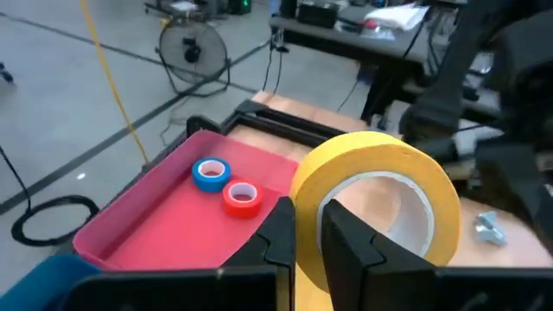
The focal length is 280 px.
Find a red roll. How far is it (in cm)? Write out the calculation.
Location: (243, 198)
Endpoints: (223, 199), (261, 199)
Size in pixels = 261 - 223 = 38 px
Real size ≈ 5.6 cm
Depth = focal length * real size / size in pixels = 280 * 5.6 / 38 = 41.3 cm
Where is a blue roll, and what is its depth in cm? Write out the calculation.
Location: (212, 168)
Endpoints: (193, 174), (230, 174)
Size in pixels = 230 - 193 = 37 px
Real size ≈ 5.8 cm
Depth = focal length * real size / size in pixels = 280 * 5.8 / 37 = 43.9 cm
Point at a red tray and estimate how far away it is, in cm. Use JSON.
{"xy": [166, 229], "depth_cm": 38.8}
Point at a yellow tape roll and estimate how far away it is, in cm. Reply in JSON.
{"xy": [361, 155], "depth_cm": 8.8}
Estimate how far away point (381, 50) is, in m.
0.735
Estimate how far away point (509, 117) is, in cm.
19.1
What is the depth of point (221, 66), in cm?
237.6
